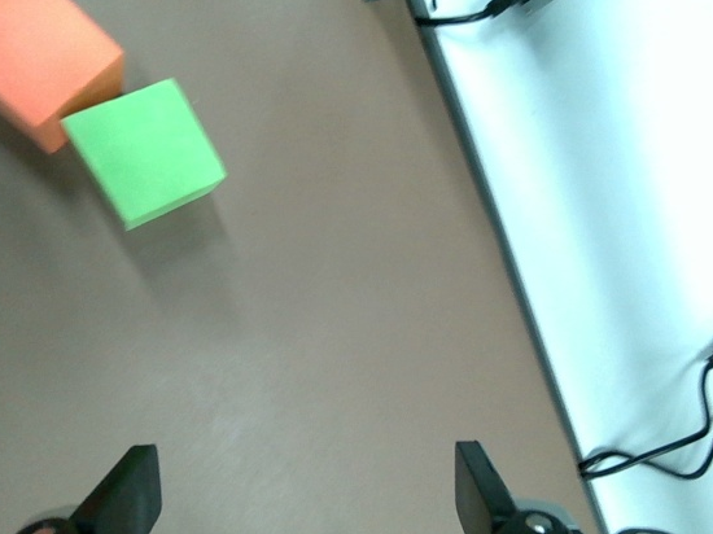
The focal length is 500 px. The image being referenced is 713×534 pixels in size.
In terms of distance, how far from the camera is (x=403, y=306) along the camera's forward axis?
385 mm

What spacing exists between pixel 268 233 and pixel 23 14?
177 mm

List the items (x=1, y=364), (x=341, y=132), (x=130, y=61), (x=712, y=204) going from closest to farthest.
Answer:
(x=1, y=364) < (x=130, y=61) < (x=341, y=132) < (x=712, y=204)

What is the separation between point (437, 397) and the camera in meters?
0.395

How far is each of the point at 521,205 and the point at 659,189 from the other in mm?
116

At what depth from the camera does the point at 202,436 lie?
32.0 cm

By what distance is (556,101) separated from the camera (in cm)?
45.5

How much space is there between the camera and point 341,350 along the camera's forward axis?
1.191 ft

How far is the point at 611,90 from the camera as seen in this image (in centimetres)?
43.6

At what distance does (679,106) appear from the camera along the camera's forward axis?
0.419 m

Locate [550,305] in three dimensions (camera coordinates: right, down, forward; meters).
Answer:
(0.171, 0.034, 0.447)

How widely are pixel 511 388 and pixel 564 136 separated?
0.229m

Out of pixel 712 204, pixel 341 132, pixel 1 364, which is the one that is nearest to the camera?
pixel 1 364

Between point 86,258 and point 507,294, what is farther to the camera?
point 507,294

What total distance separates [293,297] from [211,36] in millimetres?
184

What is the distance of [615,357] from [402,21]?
34.5 cm

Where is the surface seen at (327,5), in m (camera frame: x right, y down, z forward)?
(-0.022, -0.192, 0.367)

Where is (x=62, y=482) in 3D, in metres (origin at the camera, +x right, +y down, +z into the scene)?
(-0.173, 0.127, 0.287)

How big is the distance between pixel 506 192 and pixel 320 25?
0.202m

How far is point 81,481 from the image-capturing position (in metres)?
0.290

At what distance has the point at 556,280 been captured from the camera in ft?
1.480

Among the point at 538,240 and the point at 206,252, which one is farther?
the point at 538,240
